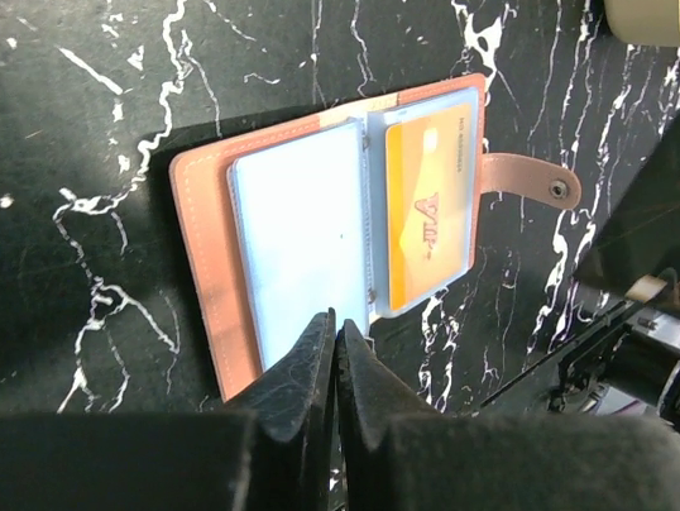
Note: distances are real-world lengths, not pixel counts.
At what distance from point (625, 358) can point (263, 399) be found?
0.485m

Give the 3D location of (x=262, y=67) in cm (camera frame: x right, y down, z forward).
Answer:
(-2.5, -6.1, 16.2)

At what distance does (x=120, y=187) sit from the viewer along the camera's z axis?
14.6 centimetres

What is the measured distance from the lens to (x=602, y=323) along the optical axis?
1.552ft

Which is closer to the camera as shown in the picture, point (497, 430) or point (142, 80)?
point (497, 430)

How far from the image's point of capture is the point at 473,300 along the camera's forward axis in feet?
0.981

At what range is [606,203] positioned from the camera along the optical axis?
0.380 meters

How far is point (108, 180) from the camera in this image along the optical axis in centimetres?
14.3

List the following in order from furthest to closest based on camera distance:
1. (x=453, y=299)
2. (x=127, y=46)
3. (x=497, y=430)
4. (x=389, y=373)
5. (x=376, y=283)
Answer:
1. (x=453, y=299)
2. (x=376, y=283)
3. (x=127, y=46)
4. (x=389, y=373)
5. (x=497, y=430)

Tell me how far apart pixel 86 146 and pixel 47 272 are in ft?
0.124

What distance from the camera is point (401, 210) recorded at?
209mm

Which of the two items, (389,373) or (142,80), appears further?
(142,80)

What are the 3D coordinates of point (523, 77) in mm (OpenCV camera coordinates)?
(96, -92, 257)

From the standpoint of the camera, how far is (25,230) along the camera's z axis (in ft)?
0.438

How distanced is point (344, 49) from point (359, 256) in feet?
0.256

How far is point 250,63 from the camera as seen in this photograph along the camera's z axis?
0.522 ft

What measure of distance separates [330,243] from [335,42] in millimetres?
72

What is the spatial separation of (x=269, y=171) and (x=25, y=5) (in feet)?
0.241

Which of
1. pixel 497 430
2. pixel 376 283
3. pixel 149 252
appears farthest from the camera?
pixel 376 283

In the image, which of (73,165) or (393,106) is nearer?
(73,165)

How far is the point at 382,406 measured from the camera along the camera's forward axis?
81 millimetres

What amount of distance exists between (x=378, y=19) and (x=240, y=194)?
89 millimetres

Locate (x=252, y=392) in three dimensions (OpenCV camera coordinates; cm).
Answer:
(-1.6, 2.5, 8.8)
